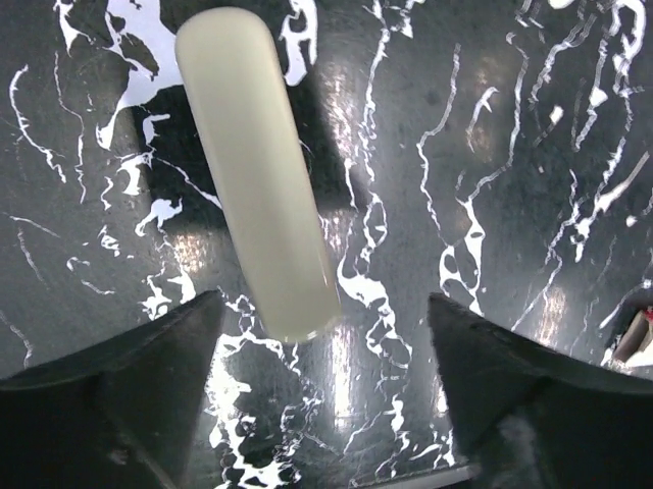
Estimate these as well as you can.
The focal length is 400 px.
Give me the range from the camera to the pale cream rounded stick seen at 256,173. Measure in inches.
4.6 inches

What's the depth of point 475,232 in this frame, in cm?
20.4 centimetres

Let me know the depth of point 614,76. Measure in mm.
179 millimetres

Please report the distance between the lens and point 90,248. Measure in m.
0.164 metres

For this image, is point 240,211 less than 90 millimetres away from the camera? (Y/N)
N

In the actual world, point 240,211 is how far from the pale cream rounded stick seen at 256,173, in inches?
0.5 inches

